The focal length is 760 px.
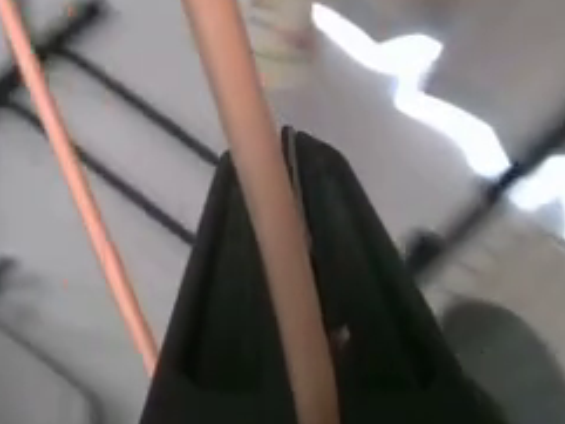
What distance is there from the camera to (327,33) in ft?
4.459

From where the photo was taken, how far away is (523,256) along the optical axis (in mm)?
878

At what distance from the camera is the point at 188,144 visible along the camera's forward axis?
1.249m

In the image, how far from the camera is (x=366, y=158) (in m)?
1.299

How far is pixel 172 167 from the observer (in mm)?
1231

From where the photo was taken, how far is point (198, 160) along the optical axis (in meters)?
1.243

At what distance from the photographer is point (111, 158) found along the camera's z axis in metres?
1.215

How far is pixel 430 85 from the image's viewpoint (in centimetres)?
135.2

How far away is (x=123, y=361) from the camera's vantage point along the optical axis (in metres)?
1.100
